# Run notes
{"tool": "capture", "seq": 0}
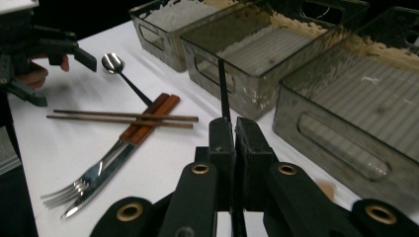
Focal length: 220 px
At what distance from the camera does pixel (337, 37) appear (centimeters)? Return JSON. {"result_cm": 30.9}
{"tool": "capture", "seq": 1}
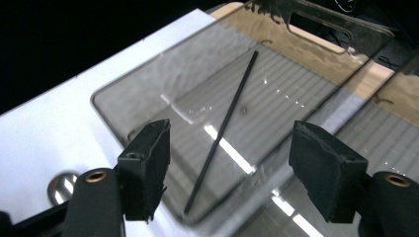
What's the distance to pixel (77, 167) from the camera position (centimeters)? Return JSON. {"result_cm": 24.5}
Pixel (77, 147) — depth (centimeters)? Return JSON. {"result_cm": 26.1}
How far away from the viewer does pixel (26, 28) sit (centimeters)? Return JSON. {"result_cm": 45.0}
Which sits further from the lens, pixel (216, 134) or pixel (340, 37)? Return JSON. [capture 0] {"result": "pixel (340, 37)"}
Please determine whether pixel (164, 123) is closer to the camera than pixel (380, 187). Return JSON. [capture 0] {"result": false}
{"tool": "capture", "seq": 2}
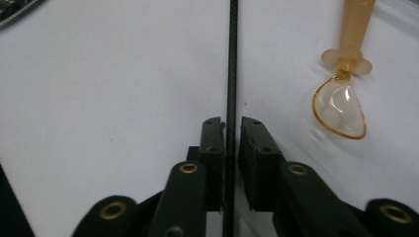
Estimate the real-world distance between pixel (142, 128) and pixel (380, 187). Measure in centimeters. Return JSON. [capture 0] {"result_cm": 26.6}
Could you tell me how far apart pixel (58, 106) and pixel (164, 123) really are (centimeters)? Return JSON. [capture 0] {"result_cm": 21.5}
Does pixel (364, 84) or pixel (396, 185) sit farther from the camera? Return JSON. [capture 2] {"result": "pixel (364, 84)"}
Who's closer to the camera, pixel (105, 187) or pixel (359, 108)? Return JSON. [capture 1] {"result": "pixel (105, 187)"}
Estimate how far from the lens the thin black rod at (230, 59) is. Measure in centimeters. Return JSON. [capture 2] {"result_cm": 13.5}
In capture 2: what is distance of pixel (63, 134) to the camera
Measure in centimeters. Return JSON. {"result_cm": 12.4}
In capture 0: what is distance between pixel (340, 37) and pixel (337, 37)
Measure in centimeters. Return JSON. {"result_cm": 1.1}
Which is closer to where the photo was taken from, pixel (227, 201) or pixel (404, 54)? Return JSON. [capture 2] {"result": "pixel (227, 201)"}
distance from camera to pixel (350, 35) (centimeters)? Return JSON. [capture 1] {"result_cm": 23.6}
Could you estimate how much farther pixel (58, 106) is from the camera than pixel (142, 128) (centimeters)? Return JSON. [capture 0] {"result_cm": 7.0}
